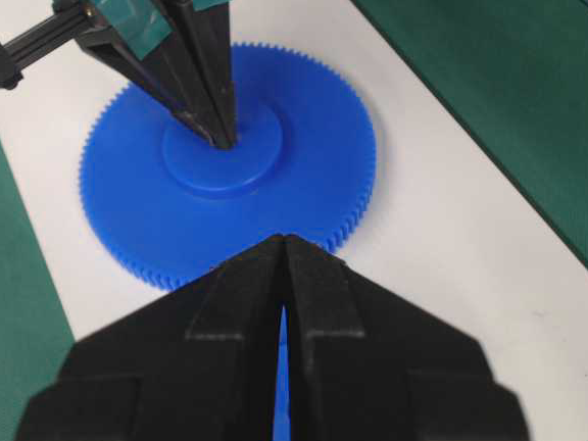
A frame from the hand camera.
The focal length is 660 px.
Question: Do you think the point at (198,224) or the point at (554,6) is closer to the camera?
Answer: the point at (198,224)

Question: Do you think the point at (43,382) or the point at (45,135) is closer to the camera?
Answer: the point at (43,382)

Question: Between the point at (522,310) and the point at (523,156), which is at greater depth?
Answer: the point at (523,156)

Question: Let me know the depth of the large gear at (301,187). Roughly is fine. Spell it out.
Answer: three hundred eighteen millimetres

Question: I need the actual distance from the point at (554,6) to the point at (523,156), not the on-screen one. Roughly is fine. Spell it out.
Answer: one hundred fourteen millimetres

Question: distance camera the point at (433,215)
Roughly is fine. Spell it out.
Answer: three hundred thirty-two millimetres

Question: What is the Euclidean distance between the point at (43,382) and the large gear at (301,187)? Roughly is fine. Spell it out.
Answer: one hundred fifty-four millimetres

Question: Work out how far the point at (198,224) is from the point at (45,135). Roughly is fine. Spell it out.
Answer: one hundred thirty-seven millimetres

